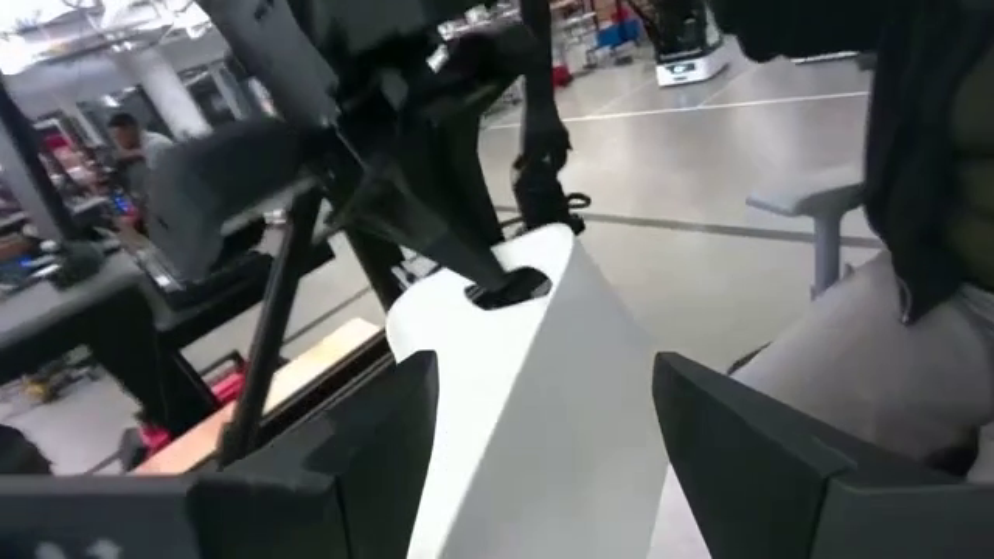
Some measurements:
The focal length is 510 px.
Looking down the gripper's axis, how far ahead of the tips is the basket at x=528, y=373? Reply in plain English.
To be level with the basket at x=528, y=373, the gripper must still advance 35 millimeters.
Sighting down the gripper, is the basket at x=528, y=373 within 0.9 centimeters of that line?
no
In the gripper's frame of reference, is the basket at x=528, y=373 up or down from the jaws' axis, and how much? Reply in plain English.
The gripper's vertical error to the basket at x=528, y=373, expressed in its own frame, is 21 millimeters down.
